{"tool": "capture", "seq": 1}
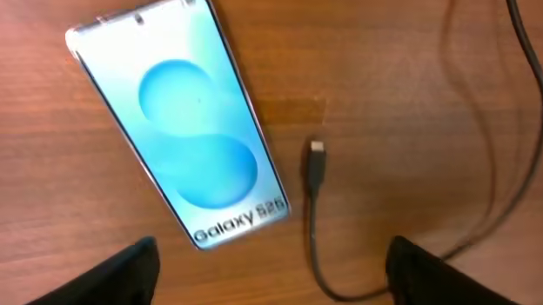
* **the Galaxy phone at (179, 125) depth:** 15.6cm
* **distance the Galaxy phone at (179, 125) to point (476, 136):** 22.3cm
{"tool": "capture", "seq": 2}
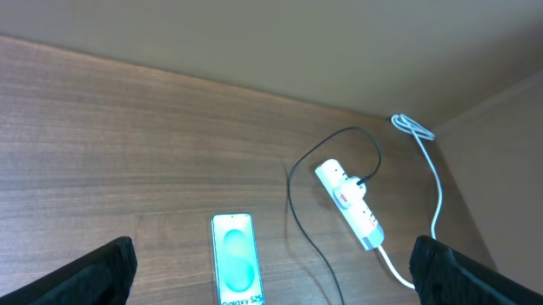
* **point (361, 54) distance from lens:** 60.6cm
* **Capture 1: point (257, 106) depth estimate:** 17.2cm
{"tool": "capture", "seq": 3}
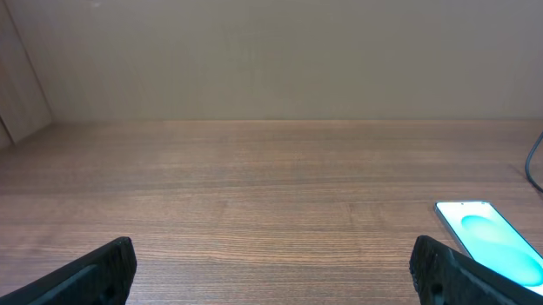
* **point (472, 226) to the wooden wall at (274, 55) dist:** 44.1cm
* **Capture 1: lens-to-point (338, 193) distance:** 21.0cm
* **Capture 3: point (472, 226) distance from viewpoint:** 32.8cm
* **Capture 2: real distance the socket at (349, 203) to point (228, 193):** 24.7cm
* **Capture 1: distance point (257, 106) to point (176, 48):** 5.6cm
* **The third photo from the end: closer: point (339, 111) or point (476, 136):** point (339, 111)
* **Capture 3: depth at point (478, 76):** 56.4cm
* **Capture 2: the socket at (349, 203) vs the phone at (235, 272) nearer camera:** the phone
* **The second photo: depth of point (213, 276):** 42.0cm
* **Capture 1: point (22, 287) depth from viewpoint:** 18.1cm
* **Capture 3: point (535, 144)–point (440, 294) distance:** 60.4cm
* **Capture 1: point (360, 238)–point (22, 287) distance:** 23.9cm
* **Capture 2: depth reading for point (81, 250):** 35.7cm
